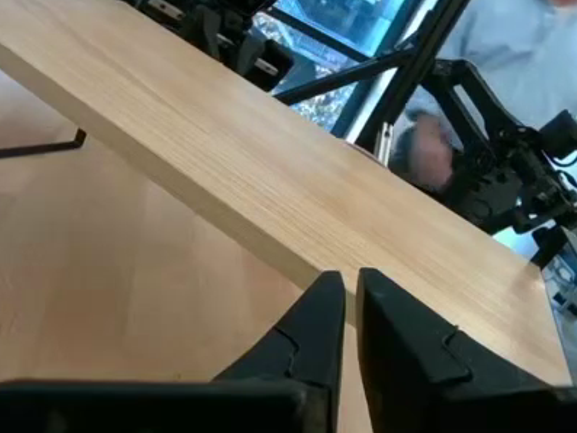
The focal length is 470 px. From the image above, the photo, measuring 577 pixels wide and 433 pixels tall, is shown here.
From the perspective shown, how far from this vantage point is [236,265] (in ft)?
1.415

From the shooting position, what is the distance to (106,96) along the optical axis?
0.721 feet

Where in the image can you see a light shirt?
(563, 42)

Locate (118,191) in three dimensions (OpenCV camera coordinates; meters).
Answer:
(-0.156, -0.023, 0.438)

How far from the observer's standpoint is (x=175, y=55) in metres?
0.340

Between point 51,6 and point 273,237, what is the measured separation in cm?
23.3

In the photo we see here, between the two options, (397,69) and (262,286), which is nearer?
(262,286)

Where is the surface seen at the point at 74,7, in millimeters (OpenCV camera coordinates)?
(-145, -142, 320)

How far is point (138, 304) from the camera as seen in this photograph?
33.5 centimetres

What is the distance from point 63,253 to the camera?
0.340 metres

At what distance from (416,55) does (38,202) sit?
21.68 inches

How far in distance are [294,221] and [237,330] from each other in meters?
0.183

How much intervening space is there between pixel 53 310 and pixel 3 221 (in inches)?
3.48

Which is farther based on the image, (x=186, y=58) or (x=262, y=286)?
(x=262, y=286)

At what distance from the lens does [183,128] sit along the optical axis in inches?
9.14

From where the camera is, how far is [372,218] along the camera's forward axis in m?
0.251

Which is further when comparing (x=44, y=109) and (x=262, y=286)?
(x=44, y=109)

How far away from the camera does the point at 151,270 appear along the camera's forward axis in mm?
369
